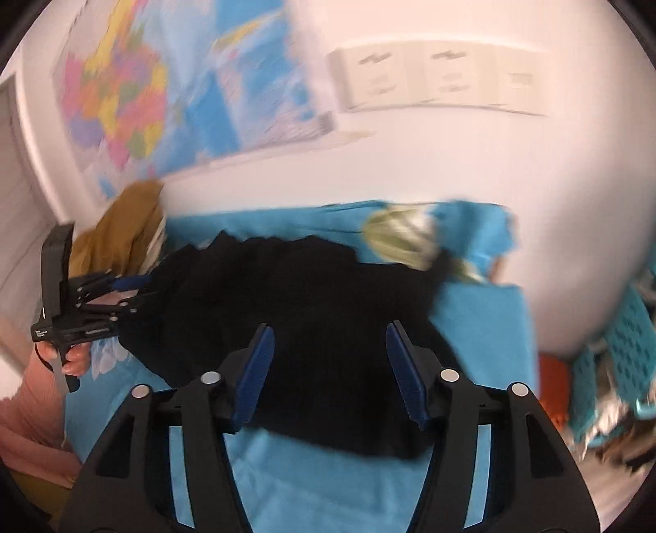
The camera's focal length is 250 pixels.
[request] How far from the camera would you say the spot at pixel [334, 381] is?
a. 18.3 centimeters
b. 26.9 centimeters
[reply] a.
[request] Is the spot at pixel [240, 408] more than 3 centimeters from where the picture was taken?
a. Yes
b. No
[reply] a.
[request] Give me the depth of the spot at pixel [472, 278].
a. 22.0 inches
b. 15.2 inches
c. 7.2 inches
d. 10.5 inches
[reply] d.
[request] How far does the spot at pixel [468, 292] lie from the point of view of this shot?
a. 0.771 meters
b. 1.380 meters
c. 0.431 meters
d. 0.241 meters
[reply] d.
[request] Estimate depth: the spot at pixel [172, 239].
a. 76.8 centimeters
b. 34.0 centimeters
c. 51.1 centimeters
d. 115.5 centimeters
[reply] c.
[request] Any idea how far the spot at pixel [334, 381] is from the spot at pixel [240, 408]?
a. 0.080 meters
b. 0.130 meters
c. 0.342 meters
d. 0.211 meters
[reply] b.
